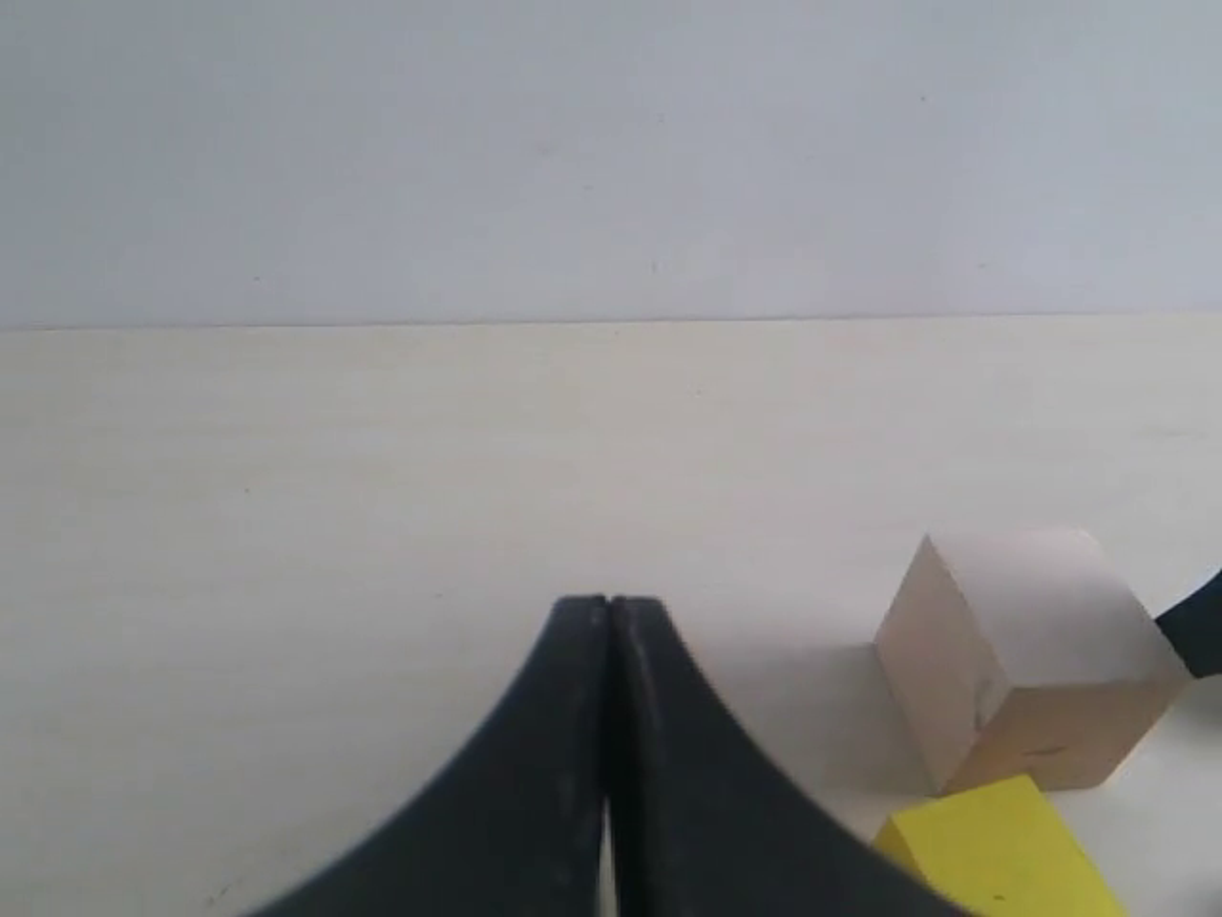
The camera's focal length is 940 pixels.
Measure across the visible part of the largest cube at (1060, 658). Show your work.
Actual size: about 12.1 cm
Edges: (882, 668), (1174, 653)
Size in the image = sqrt((1174 - 882)^2 + (668 - 653)^2) = 292 px
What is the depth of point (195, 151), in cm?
52.1
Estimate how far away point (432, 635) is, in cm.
43.1
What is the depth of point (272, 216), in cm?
55.3
